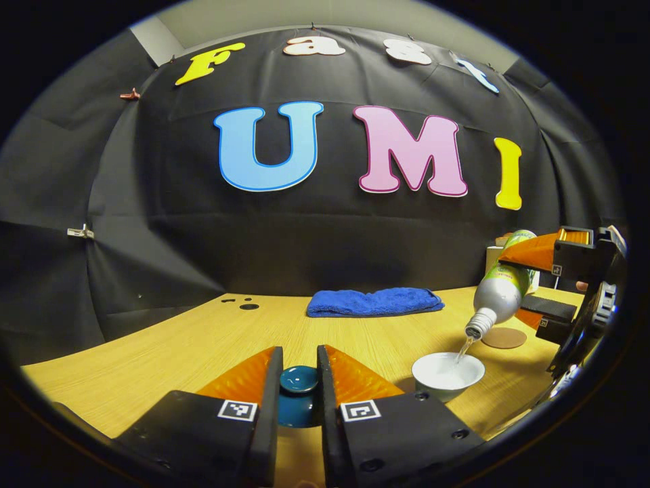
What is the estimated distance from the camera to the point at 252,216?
2.022ft

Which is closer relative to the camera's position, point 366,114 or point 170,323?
point 170,323

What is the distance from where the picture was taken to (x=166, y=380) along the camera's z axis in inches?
6.71

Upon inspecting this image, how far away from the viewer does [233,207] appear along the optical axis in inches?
23.80

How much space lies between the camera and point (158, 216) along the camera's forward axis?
568 millimetres

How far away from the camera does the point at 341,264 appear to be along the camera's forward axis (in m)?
0.649

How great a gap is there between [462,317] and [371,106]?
72.6cm

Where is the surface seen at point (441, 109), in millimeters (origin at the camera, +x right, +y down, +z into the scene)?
(433, -535, 535)

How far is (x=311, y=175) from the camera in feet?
1.944

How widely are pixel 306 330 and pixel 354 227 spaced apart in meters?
0.355

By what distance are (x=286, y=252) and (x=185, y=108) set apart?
715 millimetres

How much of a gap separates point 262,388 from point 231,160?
650mm

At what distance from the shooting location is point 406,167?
582mm

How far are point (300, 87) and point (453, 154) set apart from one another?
56.2 cm

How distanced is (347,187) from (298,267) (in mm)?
309

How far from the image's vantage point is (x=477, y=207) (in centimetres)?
59.8

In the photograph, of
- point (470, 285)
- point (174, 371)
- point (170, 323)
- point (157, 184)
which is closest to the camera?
point (174, 371)

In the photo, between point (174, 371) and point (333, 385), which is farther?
point (174, 371)

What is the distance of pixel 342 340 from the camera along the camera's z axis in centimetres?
37.3

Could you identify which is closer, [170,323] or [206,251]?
[170,323]

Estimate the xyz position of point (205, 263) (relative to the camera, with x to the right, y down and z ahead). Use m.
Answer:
(-0.403, 0.075, 0.644)

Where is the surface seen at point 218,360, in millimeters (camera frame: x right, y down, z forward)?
(-162, 209, 261)

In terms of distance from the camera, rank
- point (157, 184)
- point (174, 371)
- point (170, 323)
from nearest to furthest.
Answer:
point (174, 371)
point (170, 323)
point (157, 184)
